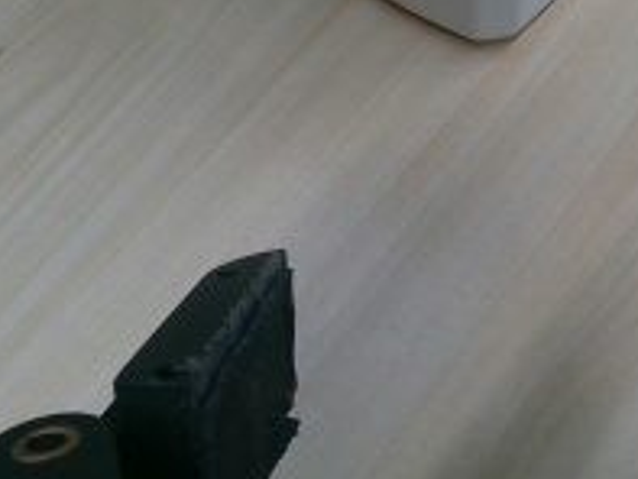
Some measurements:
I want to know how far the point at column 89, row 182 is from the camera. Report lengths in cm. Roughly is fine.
19 centimeters or so.
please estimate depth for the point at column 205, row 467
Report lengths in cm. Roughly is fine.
The depth is 7 centimeters.
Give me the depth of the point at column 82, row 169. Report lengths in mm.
Around 194 millimeters.
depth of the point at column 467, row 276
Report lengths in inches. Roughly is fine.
6 inches.
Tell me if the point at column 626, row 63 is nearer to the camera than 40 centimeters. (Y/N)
Y
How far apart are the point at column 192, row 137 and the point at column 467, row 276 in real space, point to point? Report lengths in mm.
About 81 millimeters, straight-line.
